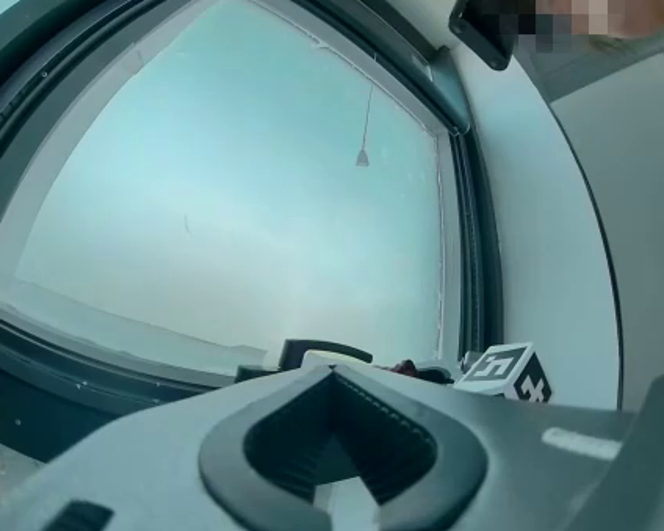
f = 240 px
The spot at pixel (412, 157) or the spot at pixel (307, 359): which one is farther away from the camera?
[A] the spot at pixel (412, 157)
[B] the spot at pixel (307, 359)
[A] the spot at pixel (412, 157)
Hey, which is nearer the camera, the spot at pixel (144, 201) or the spot at pixel (337, 157)?
[A] the spot at pixel (144, 201)
[B] the spot at pixel (337, 157)
[A] the spot at pixel (144, 201)
Tell me the distance from the viewpoint to the spot at pixel (213, 315).
[A] 257 mm
[B] 431 mm
[A] 257 mm
depth of the spot at pixel (541, 281)
[A] 778 mm
[B] 146 mm
[C] 255 mm
[D] 445 mm
[D] 445 mm
